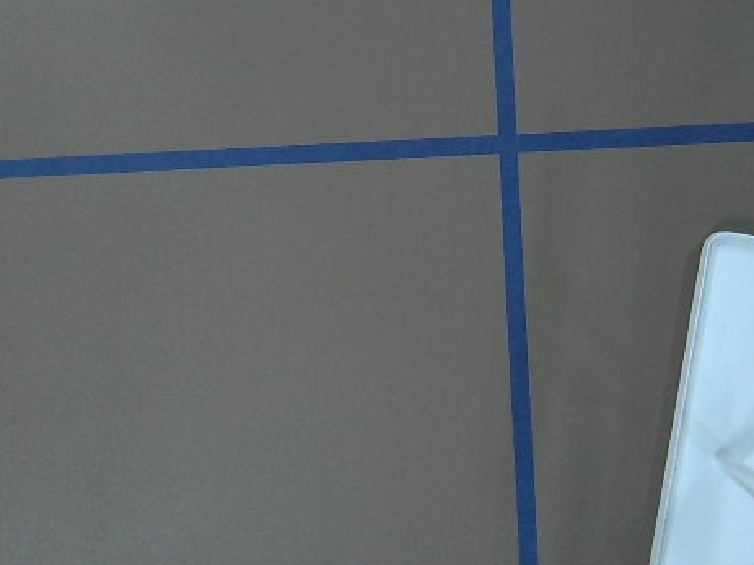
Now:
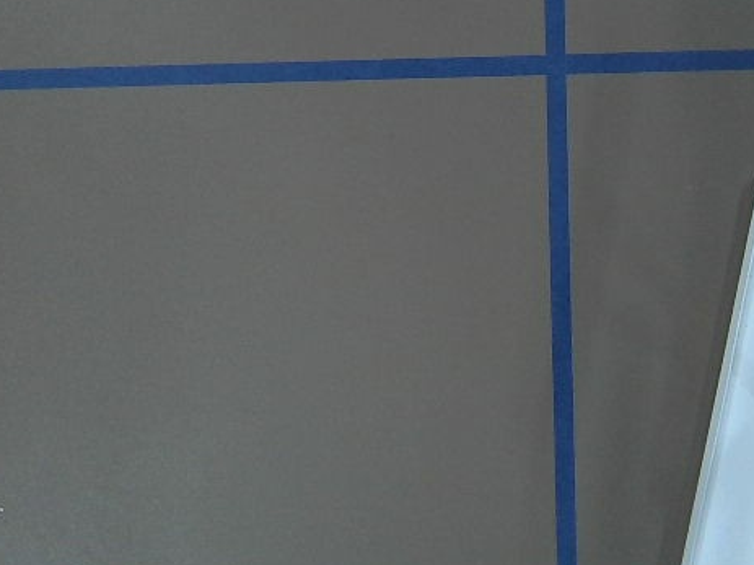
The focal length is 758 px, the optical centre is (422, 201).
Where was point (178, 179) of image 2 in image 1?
[157, 259]
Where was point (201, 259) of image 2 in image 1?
[179, 333]
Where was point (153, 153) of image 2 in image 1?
[134, 235]
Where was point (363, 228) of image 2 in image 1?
[332, 301]
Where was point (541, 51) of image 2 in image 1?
[494, 132]
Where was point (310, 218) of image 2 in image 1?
[281, 293]
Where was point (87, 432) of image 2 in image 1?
[74, 499]
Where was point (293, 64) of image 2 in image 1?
[263, 149]
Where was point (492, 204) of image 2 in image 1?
[452, 275]
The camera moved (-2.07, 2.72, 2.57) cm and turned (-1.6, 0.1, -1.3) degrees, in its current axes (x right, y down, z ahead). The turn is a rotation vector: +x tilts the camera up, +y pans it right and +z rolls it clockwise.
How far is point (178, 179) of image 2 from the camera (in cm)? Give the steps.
In image 1: (157, 259)
Lens distortion: small
Corrected for the turn = (157, 259) rotated by (1.6, -0.1, 1.3) degrees = (155, 232)
Disparity in y = 232 − 179 = 53 px
Pixels from centre = 232 − 201 = 31 px
Depth = (focal length × move down − pixels from centre × move ahead) / disparity = (758 × 2.72 − 31 × 2.57) / 53 = (2061.76 − 79.67) / 53 = 1982.09 / 53 = 37.4 cm
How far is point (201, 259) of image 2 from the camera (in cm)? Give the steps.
In image 1: (179, 333)
Lens distortion: small
Corrected for the turn = (179, 333) rotated by (1.6, -0.1, 1.3) degrees = (176, 306)
Disparity in y = 306 − 259 = 47 px
Pixels from centre = 306 − 201 = 105 px
Depth = (focal length × move down − pixels from centre × move ahead) / disparity = (758 × 2.72 − 105 × 2.57) / 47 = (2061.76 − 269.85) / 47 = 1791.91 / 47 = 38.1 cm
